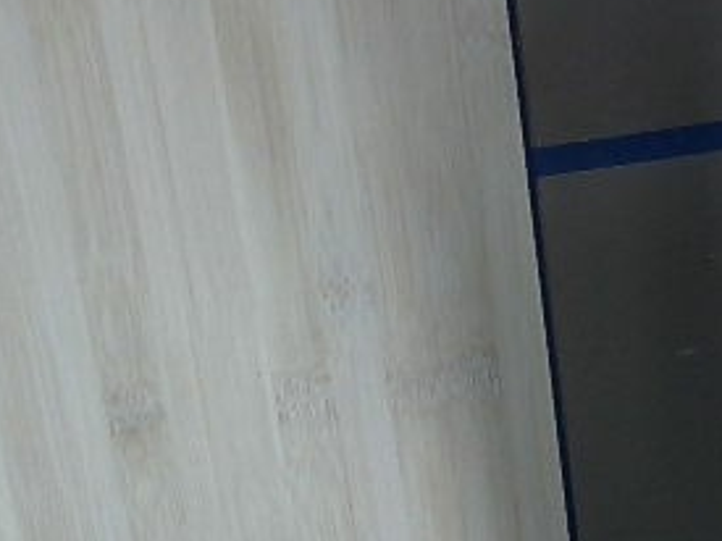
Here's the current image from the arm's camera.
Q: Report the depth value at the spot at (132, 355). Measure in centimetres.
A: 41.2 centimetres
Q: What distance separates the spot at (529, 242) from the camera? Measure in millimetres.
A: 399 millimetres
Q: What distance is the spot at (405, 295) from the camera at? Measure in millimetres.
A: 405 millimetres
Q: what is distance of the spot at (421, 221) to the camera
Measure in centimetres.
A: 39.9 centimetres
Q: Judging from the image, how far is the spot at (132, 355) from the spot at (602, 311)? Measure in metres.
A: 0.160 metres
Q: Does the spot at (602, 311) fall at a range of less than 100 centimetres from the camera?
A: Yes
